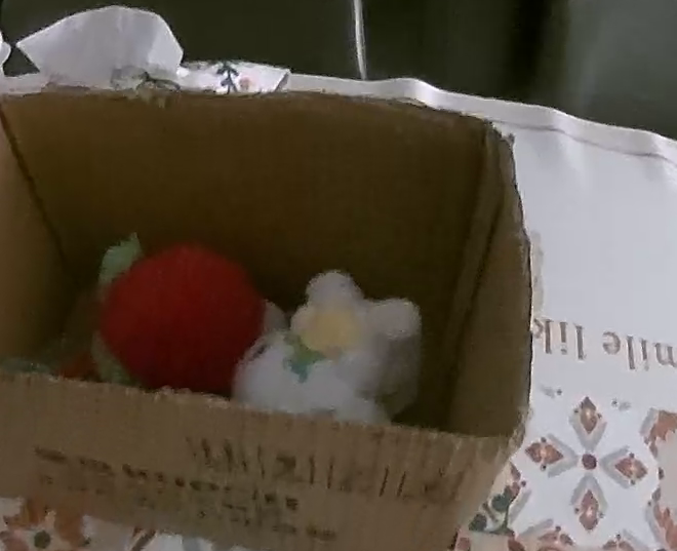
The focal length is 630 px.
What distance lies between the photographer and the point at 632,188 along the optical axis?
477 mm

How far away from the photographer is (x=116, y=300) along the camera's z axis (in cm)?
28.3

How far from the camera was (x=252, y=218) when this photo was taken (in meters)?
0.305

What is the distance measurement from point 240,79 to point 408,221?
0.240 m

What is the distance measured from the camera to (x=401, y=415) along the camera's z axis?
1.009 feet

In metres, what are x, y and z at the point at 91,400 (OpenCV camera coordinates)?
(-0.070, 0.034, 0.168)

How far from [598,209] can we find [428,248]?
221 millimetres

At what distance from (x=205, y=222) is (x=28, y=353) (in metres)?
0.125

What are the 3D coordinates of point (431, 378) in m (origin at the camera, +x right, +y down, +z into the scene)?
(0.048, 0.052, 0.322)

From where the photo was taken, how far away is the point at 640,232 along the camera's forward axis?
442mm

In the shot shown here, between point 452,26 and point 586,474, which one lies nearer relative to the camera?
point 586,474

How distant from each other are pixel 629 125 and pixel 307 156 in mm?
430

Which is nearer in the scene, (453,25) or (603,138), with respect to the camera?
(603,138)

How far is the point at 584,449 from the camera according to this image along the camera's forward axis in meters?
0.322

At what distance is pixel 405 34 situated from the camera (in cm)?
160.6

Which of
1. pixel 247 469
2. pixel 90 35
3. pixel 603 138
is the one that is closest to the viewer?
pixel 247 469

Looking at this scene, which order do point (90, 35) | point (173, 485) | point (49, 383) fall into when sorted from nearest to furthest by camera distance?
point (49, 383), point (173, 485), point (90, 35)

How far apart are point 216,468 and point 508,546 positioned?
171mm

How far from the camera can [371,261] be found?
314 mm

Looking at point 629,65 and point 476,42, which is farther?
point 476,42

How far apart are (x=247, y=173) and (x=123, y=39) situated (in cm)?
21.5

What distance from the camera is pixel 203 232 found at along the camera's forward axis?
0.316m

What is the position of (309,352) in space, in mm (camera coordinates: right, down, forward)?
(-13, 34, 276)
